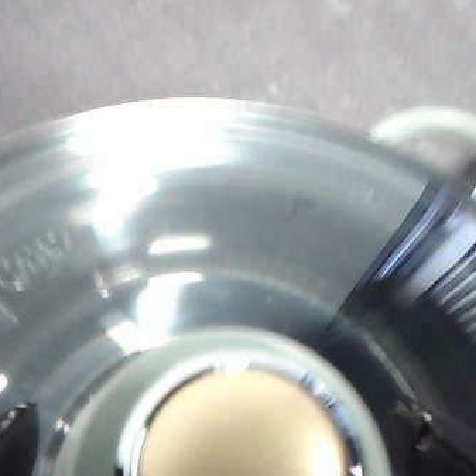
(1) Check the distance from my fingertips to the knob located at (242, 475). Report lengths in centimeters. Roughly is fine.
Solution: 2
